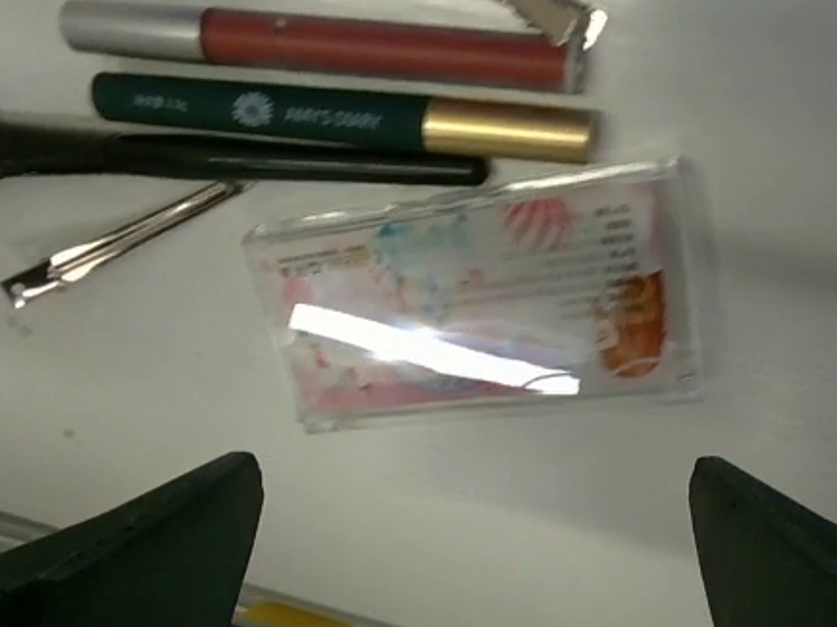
Operator: After a 6 centimetres push forward along its pointing axis, is the end effector still shy of the red tube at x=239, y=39? Write 1 for yes and 0 for no.
Robot: 1
Operator: Is the red tube on the gripper's right or left side?
Robot: left
Operator: how far ahead along the gripper direction is the gold cap
[centimeters]
Robot: 7.9
